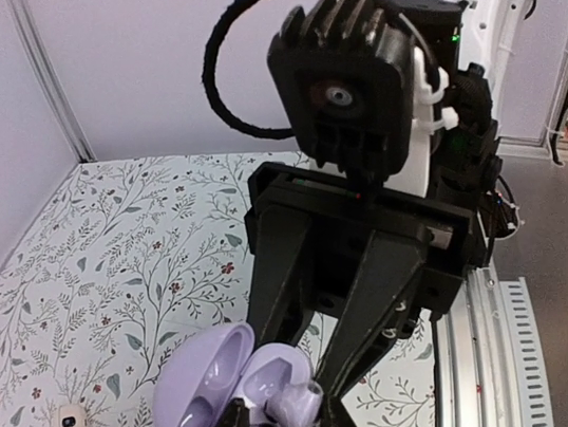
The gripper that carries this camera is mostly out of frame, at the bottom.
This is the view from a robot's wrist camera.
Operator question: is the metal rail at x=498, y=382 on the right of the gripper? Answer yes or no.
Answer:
yes
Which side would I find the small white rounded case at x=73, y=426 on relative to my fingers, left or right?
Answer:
left
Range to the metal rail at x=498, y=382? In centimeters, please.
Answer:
30.9 centimeters
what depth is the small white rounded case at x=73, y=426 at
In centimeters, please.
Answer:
30.7 centimeters
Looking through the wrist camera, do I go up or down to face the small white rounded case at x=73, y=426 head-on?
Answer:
down
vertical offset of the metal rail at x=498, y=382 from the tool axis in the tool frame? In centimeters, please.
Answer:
19.1 centimeters down
